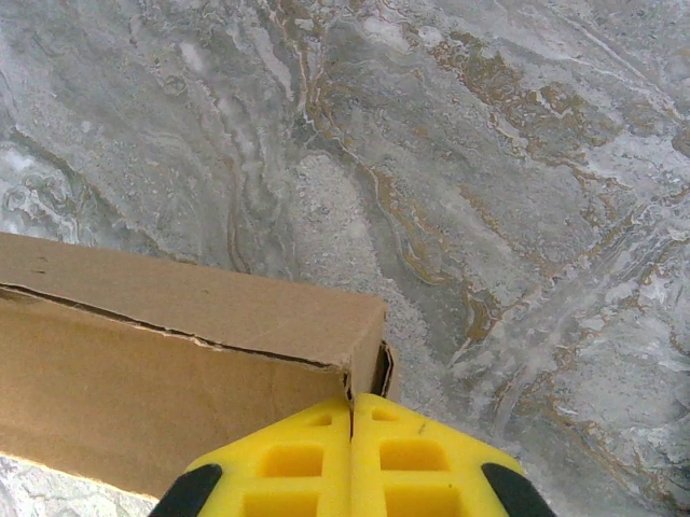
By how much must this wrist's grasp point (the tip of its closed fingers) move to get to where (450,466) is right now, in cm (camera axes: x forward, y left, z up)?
(-2.9, -1.5, 0.4)

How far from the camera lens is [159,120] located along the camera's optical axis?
0.336 m

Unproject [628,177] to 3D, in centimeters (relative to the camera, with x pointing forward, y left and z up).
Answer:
(23.2, -15.7, 4.6)

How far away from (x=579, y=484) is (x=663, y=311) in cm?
10.3

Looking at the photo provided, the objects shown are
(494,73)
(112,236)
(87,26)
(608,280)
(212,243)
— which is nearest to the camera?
(608,280)

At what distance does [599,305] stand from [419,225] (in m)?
0.110

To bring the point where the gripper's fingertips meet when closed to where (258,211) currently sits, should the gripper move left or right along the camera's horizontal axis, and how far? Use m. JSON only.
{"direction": "left", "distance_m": 0.064}

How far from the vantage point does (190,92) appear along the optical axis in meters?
0.329

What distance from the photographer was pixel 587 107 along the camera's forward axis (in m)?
0.242

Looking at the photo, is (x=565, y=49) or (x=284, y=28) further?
(x=284, y=28)

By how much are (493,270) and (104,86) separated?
1.149 ft

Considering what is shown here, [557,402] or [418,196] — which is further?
[418,196]

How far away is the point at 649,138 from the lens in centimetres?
23.1

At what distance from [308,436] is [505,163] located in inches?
8.85

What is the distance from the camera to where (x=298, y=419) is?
8.0 cm

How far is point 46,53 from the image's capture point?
0.383 m

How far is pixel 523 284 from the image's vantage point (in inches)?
9.56

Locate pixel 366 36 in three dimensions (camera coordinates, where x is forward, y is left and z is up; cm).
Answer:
(28.9, -1.3, 15.4)

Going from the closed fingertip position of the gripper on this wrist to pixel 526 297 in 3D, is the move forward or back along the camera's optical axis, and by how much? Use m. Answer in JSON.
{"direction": "forward", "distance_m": 0.148}

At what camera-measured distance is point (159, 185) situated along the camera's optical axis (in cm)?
32.9

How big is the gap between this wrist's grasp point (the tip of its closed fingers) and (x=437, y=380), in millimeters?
171

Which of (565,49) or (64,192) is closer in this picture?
(565,49)

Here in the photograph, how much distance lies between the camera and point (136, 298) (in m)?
0.100

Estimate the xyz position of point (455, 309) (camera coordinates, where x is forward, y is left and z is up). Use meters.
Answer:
(0.253, -0.065, -0.030)

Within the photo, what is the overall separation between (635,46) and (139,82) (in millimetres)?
354

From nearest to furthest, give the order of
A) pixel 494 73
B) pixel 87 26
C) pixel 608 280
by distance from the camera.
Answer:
pixel 608 280 < pixel 494 73 < pixel 87 26

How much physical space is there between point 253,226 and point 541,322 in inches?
7.73
